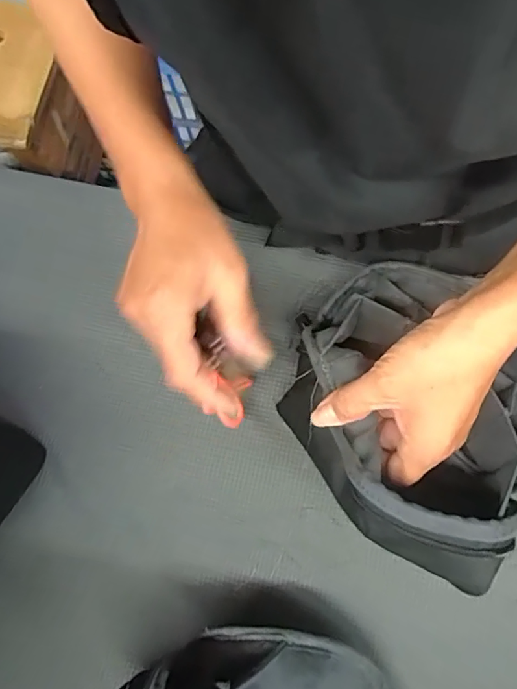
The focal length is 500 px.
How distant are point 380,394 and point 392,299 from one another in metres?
0.099

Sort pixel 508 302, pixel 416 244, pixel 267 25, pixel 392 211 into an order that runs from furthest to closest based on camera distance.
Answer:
pixel 416 244 → pixel 392 211 → pixel 508 302 → pixel 267 25

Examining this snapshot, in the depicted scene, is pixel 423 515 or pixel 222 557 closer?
pixel 423 515

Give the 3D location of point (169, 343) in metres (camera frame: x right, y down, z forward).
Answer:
(-0.045, 0.000, 0.258)

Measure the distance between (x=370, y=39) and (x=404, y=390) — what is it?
154mm

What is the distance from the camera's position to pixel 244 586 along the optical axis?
0.337 meters

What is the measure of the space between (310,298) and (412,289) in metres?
0.087

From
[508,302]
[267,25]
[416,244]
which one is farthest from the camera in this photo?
[416,244]

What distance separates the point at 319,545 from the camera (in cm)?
34.0

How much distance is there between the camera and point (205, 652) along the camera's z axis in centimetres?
28.1

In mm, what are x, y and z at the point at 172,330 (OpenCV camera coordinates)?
(-43, -7, 257)

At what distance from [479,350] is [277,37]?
0.160 m

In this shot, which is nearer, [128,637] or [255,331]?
[255,331]

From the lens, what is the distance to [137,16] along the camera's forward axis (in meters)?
0.184

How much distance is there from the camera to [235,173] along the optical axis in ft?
1.190

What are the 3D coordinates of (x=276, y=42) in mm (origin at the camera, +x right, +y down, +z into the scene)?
(7, -105, 173)

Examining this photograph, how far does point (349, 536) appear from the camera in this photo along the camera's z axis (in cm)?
33.9

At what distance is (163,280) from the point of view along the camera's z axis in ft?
0.849

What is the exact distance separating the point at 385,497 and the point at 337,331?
97 mm

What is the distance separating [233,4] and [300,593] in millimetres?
329

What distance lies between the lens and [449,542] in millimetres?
243

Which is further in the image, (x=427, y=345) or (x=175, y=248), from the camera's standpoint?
(x=175, y=248)

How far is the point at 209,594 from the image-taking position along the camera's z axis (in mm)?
337
